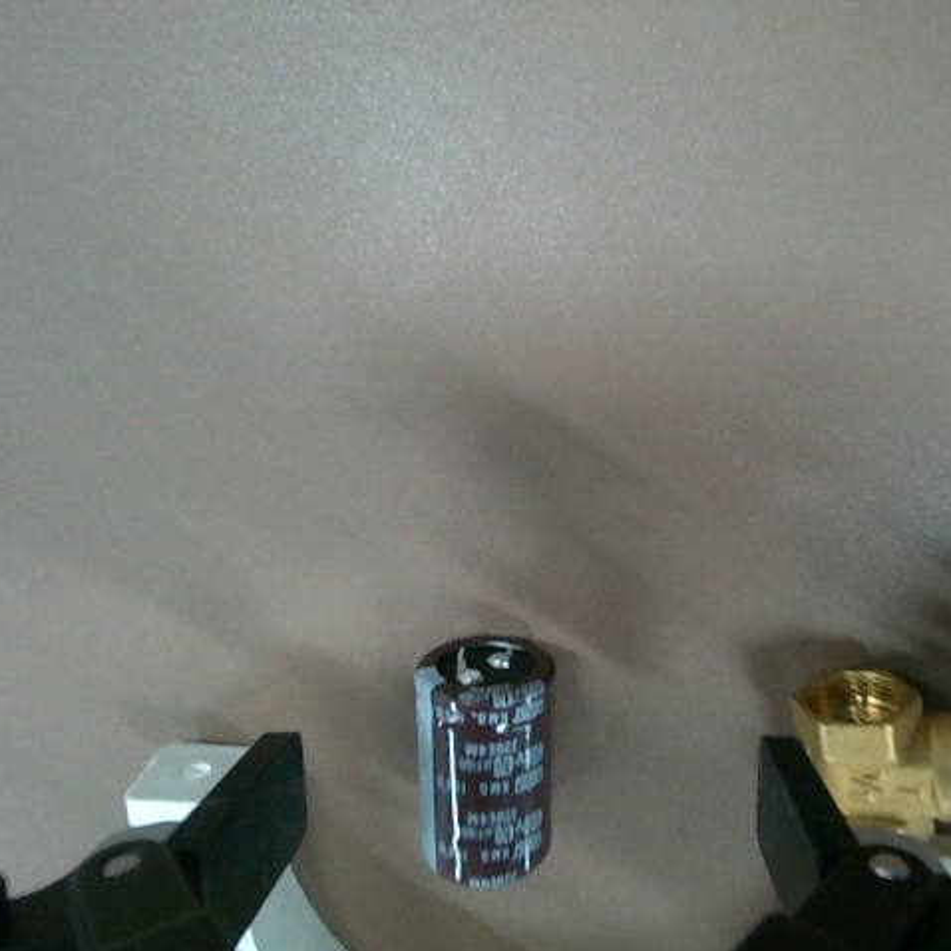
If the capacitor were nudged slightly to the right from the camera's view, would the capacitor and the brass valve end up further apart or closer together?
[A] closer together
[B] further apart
A
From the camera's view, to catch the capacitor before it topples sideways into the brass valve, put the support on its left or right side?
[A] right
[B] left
A
